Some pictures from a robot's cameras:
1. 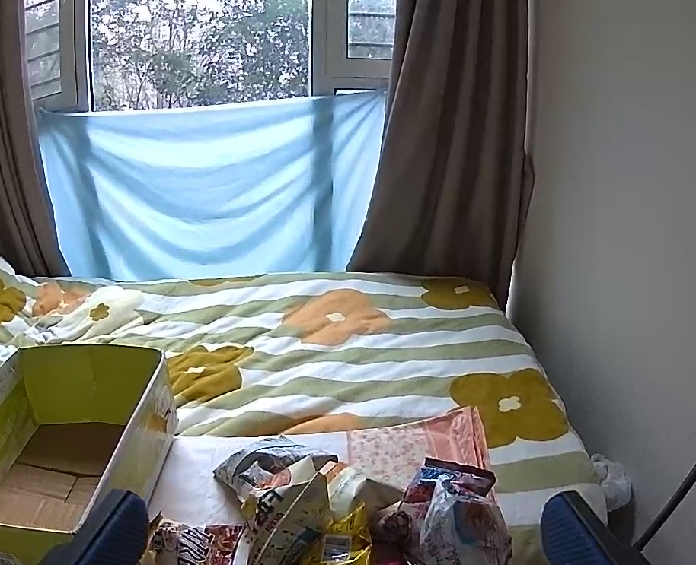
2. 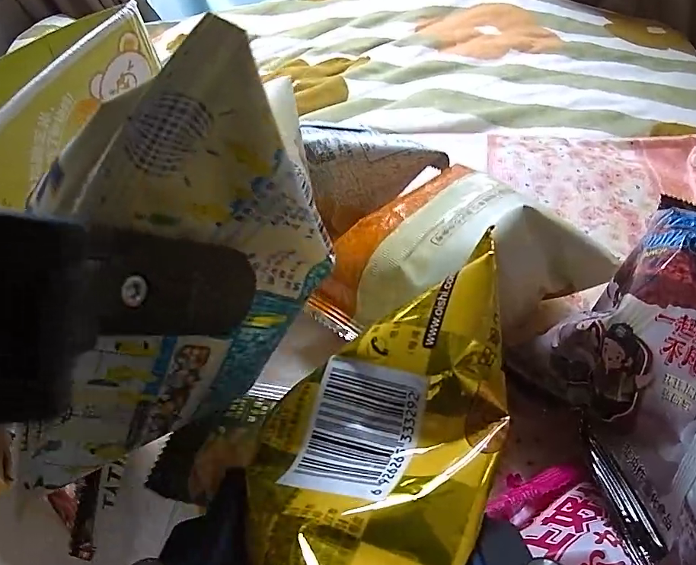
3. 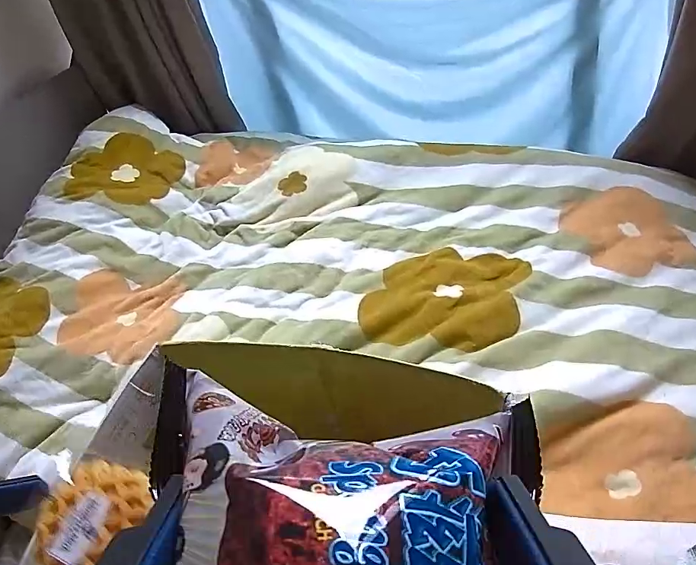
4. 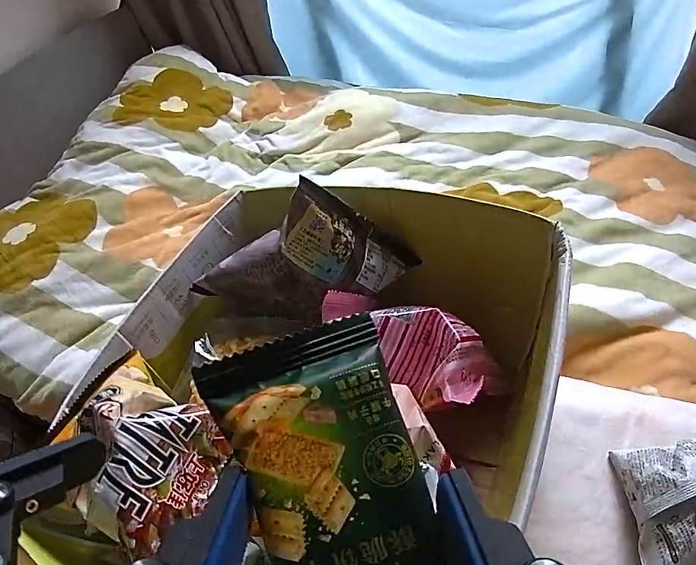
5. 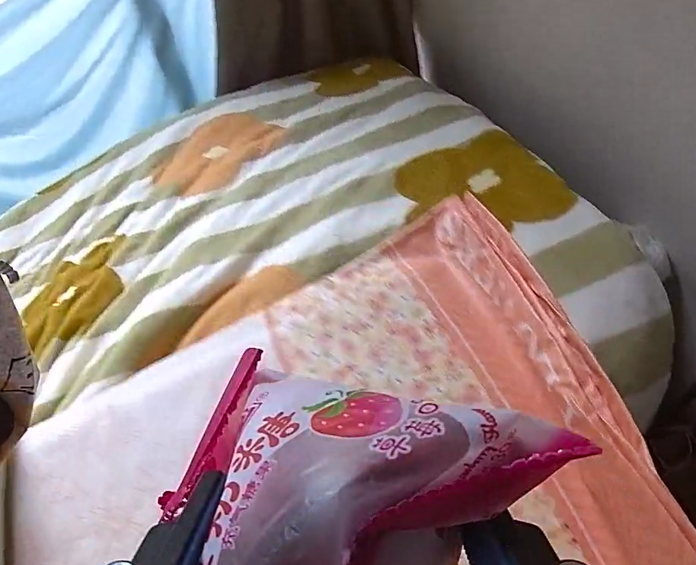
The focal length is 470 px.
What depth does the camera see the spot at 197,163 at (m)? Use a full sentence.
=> The camera sees the spot at 197,163 at a depth of 0.95 m.
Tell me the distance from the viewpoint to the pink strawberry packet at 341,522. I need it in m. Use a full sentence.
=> From where the picture was taken, the pink strawberry packet at 341,522 is about 0.07 m away.
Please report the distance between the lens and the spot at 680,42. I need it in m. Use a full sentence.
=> The spot at 680,42 lies at roughly 0.50 m from the camera.
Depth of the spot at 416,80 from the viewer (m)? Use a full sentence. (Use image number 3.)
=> Measured from the camera, the spot at 416,80 is 1.33 m away.
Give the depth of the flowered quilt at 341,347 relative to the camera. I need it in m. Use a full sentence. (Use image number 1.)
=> The z-distance from the camera to the flowered quilt at 341,347 is 1.20 m.
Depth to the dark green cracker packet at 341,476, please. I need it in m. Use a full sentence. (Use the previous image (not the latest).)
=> The distance between the lens and the dark green cracker packet at 341,476 is 0.11 m.
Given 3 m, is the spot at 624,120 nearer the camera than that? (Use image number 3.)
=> yes
